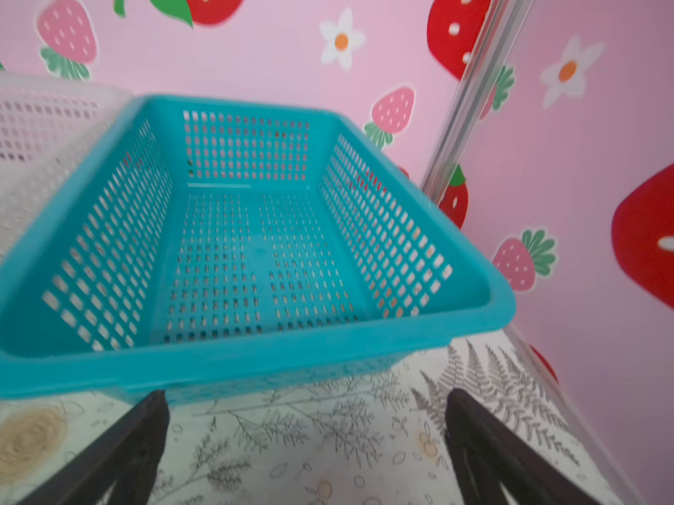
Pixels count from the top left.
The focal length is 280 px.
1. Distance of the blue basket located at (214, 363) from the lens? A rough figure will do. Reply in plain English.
Looks like 0.10m.
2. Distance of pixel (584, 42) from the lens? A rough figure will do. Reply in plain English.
Looks like 0.30m.
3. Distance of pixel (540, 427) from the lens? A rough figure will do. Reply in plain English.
Looks like 0.24m.
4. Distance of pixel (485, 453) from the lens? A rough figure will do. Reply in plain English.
Looks like 0.08m.
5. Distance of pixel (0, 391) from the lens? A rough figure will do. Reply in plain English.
Looks like 0.08m.
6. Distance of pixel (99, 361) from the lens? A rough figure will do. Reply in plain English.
Looks like 0.09m.
